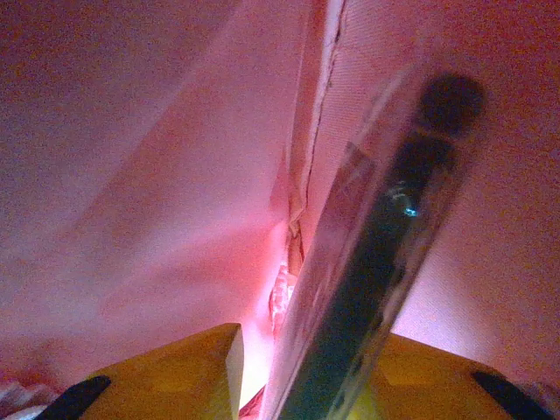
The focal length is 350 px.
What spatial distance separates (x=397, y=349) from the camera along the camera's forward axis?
0.07m

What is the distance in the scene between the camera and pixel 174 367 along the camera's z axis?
0.233ft

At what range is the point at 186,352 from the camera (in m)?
0.07

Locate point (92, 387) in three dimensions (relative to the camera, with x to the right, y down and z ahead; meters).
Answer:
(-0.034, 0.031, 0.062)

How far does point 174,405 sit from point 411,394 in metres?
0.04

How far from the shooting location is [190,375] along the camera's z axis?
0.07 m

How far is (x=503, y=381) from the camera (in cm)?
6.0

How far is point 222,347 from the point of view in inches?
2.97

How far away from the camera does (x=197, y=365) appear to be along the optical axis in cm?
6.9

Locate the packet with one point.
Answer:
(350, 293)

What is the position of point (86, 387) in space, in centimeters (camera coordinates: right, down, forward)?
(-3.5, 3.2, 6.2)

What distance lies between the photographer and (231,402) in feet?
0.26
